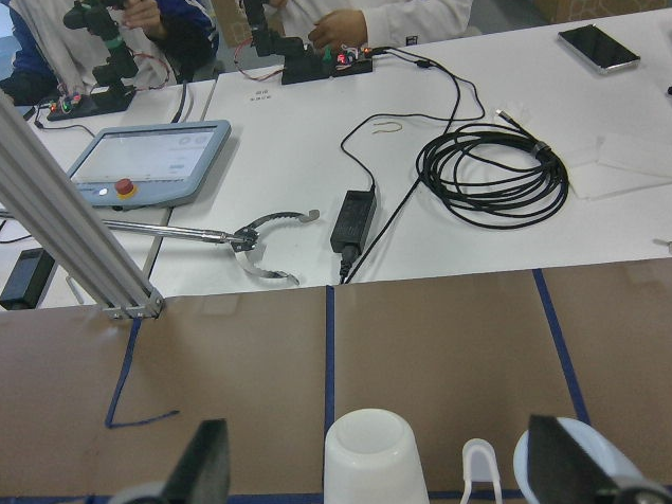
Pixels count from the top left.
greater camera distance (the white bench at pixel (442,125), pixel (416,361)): The white bench at pixel (442,125)
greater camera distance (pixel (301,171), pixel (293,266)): Pixel (301,171)
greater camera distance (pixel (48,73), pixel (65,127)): Pixel (48,73)
